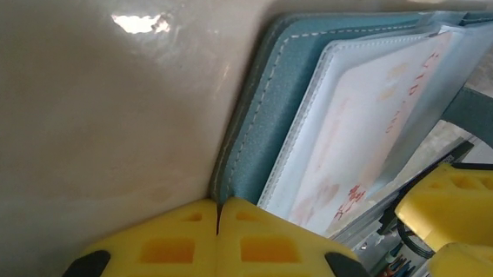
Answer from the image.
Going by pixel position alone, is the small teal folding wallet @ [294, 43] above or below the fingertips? above
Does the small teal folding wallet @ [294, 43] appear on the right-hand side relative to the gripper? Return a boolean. true
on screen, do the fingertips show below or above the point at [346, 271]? above
